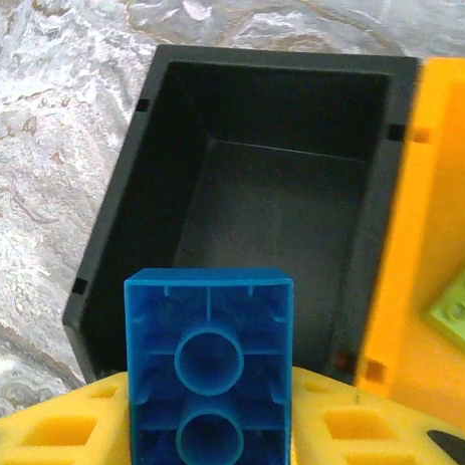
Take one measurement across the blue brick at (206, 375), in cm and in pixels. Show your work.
Actual size ≈ 3.1 cm
Opposite edges: (129, 375), (290, 375)
Apparent size = 290 − 129 = 161 px
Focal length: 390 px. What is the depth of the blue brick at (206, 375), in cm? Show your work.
Distance = focal length × actual size ÷ apparent size = 390 × 3.1 ÷ 161 = 7.5 cm
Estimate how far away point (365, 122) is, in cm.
19.1
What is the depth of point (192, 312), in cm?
8.1
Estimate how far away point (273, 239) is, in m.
0.232
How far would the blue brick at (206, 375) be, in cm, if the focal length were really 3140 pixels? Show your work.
Distance = focal length × actual size ÷ apparent size = 3140 × 3.1 ÷ 161 = 60.5 cm
